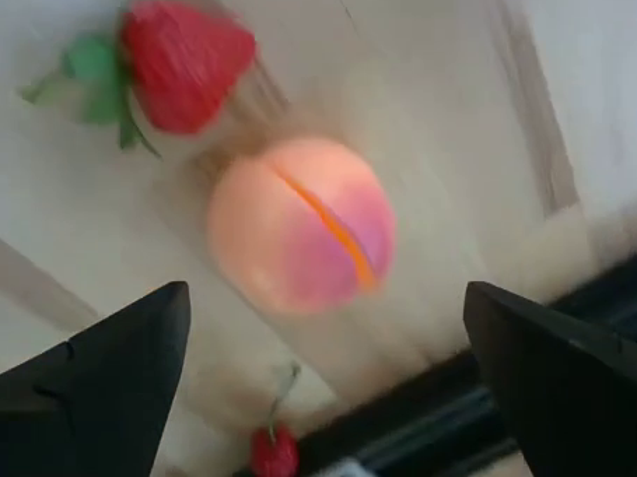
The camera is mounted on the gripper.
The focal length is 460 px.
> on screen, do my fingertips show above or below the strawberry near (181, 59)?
below
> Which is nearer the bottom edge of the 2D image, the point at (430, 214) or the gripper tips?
the gripper tips
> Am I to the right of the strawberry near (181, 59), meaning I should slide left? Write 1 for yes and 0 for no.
1
